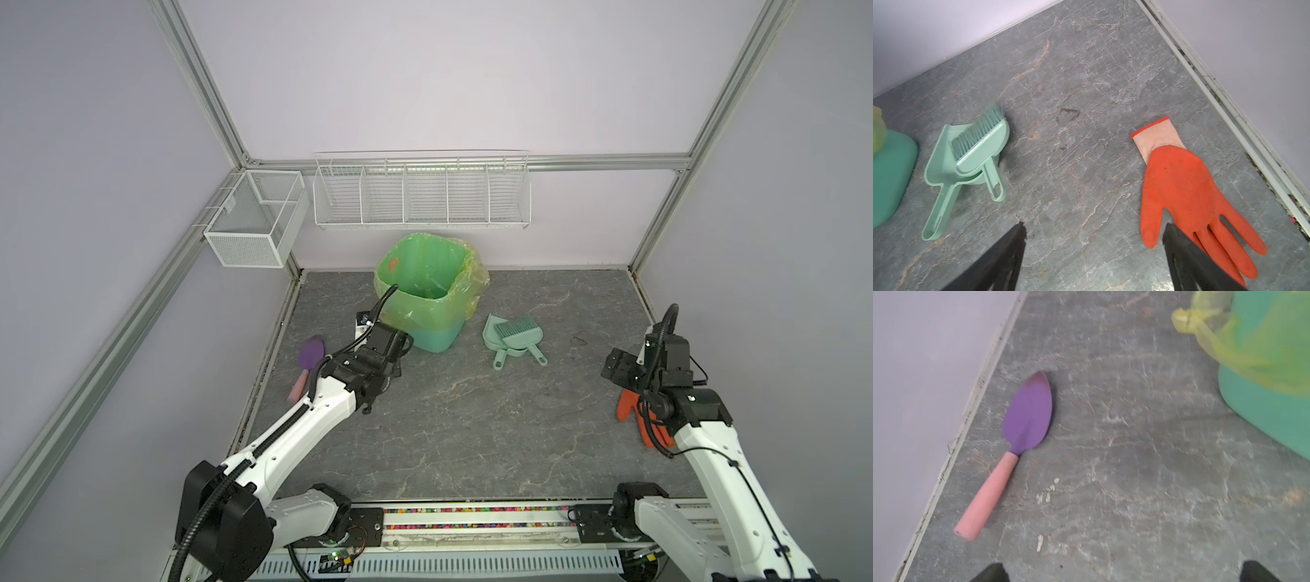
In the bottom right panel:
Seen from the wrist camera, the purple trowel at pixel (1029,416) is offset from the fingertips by 5 inches to the left.
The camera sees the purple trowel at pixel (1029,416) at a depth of 13 inches.
